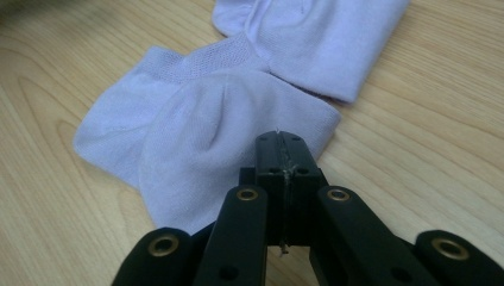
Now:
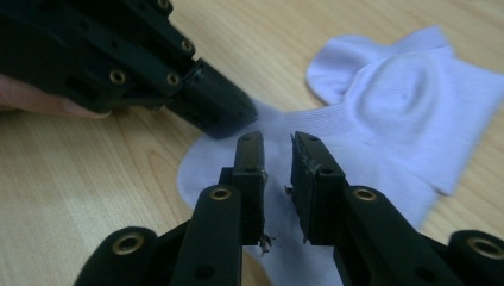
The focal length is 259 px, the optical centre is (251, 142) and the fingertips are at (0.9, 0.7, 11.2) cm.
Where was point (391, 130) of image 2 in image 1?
[286, 46]
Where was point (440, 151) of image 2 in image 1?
[341, 58]
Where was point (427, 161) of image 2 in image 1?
[325, 71]
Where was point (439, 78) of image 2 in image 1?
out of view
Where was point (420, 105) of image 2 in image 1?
[318, 14]
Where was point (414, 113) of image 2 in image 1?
[311, 24]
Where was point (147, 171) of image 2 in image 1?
[56, 139]
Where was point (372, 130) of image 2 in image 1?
[268, 51]
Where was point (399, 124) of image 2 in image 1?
[296, 38]
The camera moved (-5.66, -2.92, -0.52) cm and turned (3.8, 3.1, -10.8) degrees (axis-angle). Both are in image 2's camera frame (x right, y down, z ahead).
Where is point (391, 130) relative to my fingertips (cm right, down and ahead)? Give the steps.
In image 1: (286, 46)
Lens distortion: small
Corrected for the turn = (286, 46) rotated by (-3.8, -3.1, 10.8) degrees = (287, 72)
Shift in x = 287 - 391 = -104 px
Pixels from centre = 287 - 251 = 36 px
Depth = (focal length × move right - pixels from centre × move ahead) / shift = (259 × (-5.66) - 36 × (-0.52)) / (-104) = (-1465.94 - (-18.72)) / (-104) = -1447.22 / (-104) = 13.9 cm
Right of the camera = (x - centre x) × depth / focal length = (391 - 251) × 13.9 / 259 = 7.5 cm
Down from the camera = (y - centre y) × depth / focal length = (130 - 142) × 13.9 / 259 = -0.6 cm
Offset = (right, down, depth) - fingertips = (7.5, -0.6, 13.9) - (0.9, 0.7, 11.2) = (6.6, -1.3, 2.7) cm
Between the fingers? no
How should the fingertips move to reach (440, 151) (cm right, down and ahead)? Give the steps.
In image 1: (341, 58)
Lens distortion: small
Corrected for the turn = (341, 58) rotated by (-3.8, -3.1, 10.8) degrees = (336, 94)
Shift in x = 336 - 440 = -104 px
Pixels from centre = 336 - 251 = 85 px
Depth = (focal length × move right - pixels from centre × move ahead) / shift = (259 × (-5.66) - 85 × (-0.52)) / (-104) = (-1465.94 - (-44.2)) / (-104) = -1421.74 / (-104) = 13.7 cm
Right of the camera = (x - centre x) × depth / focal length = (440 - 251) × 13.7 / 259 = 10.0 cm
Down from the camera = (y - centre y) × depth / focal length = (151 - 142) × 13.7 / 259 = 0.5 cm
Offset = (right, down, depth) - fingertips = (10.0, 0.5, 13.7) - (0.9, 0.7, 11.2) = (9.1, -0.2, 2.5) cm
Between the fingers? no
